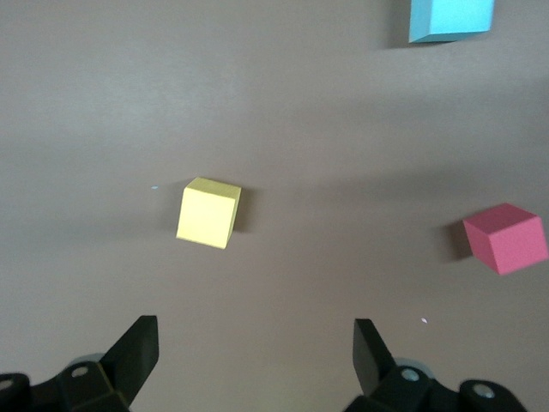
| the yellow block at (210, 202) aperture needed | 2.5 in. |
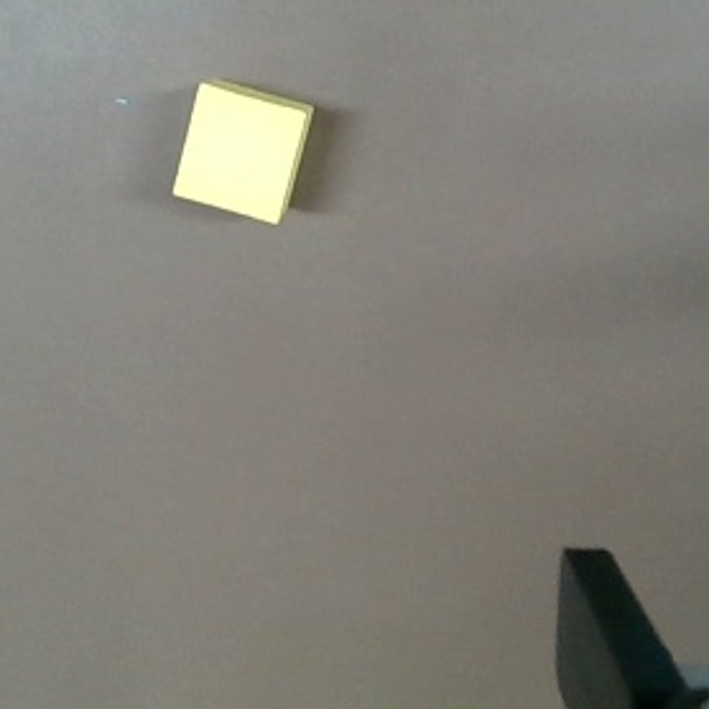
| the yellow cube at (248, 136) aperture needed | 2.4 in. |
